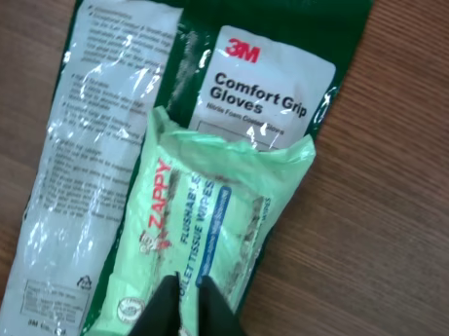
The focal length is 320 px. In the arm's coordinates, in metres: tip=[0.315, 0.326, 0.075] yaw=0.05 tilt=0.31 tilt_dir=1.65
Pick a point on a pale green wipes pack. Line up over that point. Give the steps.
Pale green wipes pack: pixel (214, 186)
Spot straight below the gripper: (190, 242)
Offset right in the picture: about 0.010 m
Offset up in the picture: about 0.026 m
Picture right, in the arm's axes = (cos(yaw), sin(yaw)) = (cos(0.05), sin(0.05)) = (0.999, 0.050)
Picture up, in the arm's axes = (-sin(yaw), cos(yaw)) = (-0.050, 0.999)
Move = offset right * picture right + offset up * picture up = 0.010 * (0.999, 0.050) + 0.026 * (-0.050, 0.999) = (0.009, 0.026) m
Goal = tip + move = (0.315, 0.326) + (0.009, 0.026) = (0.324, 0.352) m
Length of the move = sqrt(0.009^2 + 0.026^2) = 0.028 m
Lined up to begin with (within 0.02 m)? 0.028 >= 0.02, so no
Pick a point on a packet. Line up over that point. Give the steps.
Packet: pixel (119, 44)
Spot straight below the gripper: (190, 242)
Offset right in the picture: about -0.035 m
Offset up in the picture: about 0.092 m
Picture right, in the arm's axes = (cos(yaw), sin(yaw)) = (cos(0.05), sin(0.05)) = (0.999, 0.050)
Picture up, in the arm's axes = (-sin(yaw), cos(yaw)) = (-0.050, 0.999)
Move = offset right * picture right + offset up * picture up = -0.035 * (0.999, 0.050) + 0.092 * (-0.050, 0.999) = (-0.040, 0.090) m
Goal = tip + move = (0.315, 0.326) + (-0.040, 0.090) = (0.275, 0.416) m
Length of the move = sqrt((-0.040)^2 + 0.090^2) = 0.098 m
Lined up to begin with (within 0.02 m)? 0.098 >= 0.02, so no
